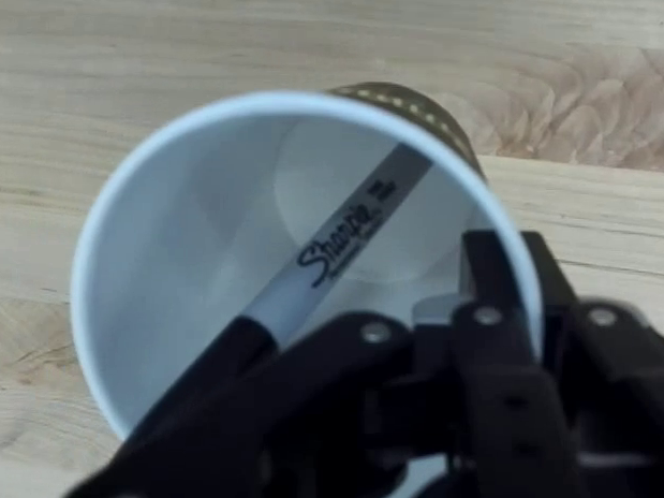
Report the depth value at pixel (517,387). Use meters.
0.101 m
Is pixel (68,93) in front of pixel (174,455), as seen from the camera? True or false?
False
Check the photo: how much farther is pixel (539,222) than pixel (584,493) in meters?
0.208 m
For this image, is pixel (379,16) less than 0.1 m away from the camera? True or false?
False
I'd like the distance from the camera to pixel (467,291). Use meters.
0.145 m
